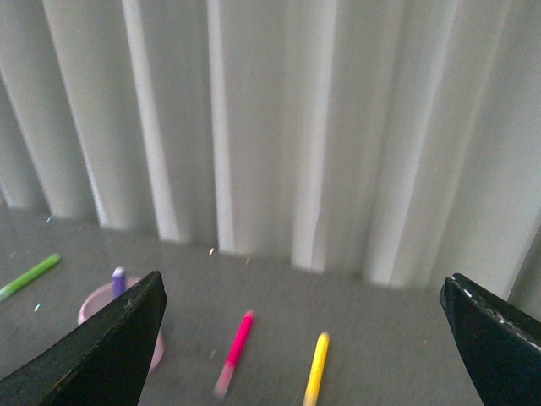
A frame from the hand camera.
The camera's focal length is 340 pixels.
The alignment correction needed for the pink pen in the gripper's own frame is 56 millimetres left and 347 millimetres down.
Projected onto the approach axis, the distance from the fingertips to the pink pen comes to 243 millimetres.
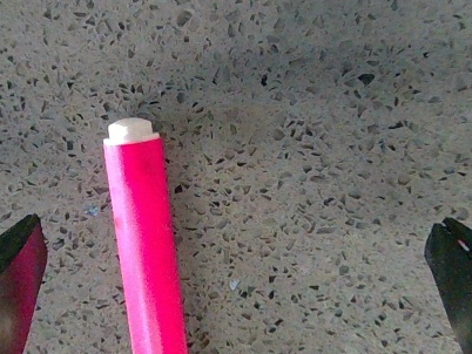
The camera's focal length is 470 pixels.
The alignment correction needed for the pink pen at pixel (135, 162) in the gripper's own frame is 21 millimetres left and 3 millimetres up.
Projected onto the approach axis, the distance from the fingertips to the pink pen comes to 21 millimetres.
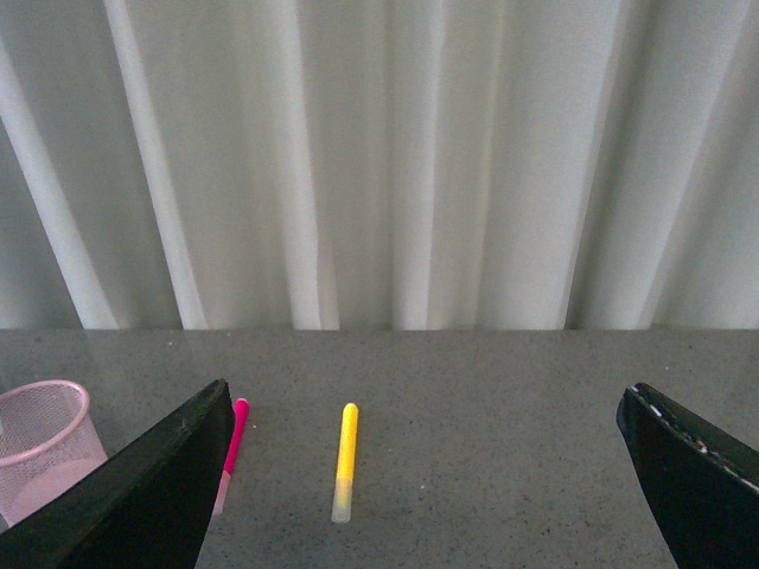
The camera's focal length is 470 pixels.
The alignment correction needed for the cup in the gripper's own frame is 246 millimetres left and 198 millimetres down.
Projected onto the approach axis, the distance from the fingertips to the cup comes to 159 millimetres.
